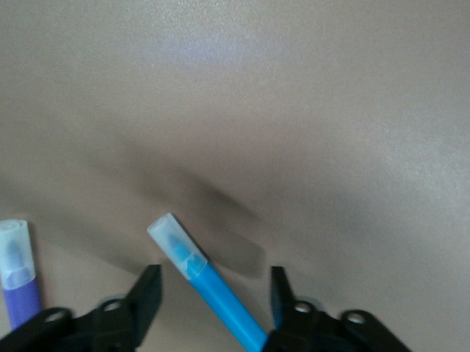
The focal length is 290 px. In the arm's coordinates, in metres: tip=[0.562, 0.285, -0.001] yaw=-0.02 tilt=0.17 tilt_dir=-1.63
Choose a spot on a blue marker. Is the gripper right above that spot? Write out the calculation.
Blue marker: at (209, 287)
Spot straight below the gripper: (218, 280)
Error right in the picture ≈ -0.004 m
Error up in the picture ≈ -0.001 m
Picture right, in the arm's axes = (cos(yaw), sin(yaw)) = (cos(-0.02), sin(-0.02)) = (1.000, -0.020)
Picture up, in the arm's axes = (-sin(yaw), cos(yaw)) = (0.020, 1.000)
Move = error right * picture right + error up * picture up = -0.004 * (1.000, -0.020) + (-0.001) * (0.020, 1.000) = (-0.004, -0.001) m
Target = tip + move = (0.562, 0.285) + (-0.004, -0.001) = (0.558, 0.284) m
Distance to move = sqrt((-0.004)^2 + (-0.001)^2) = 0.004 m
Lined up (within 0.02 m)? 0.004 < 0.02, so yes
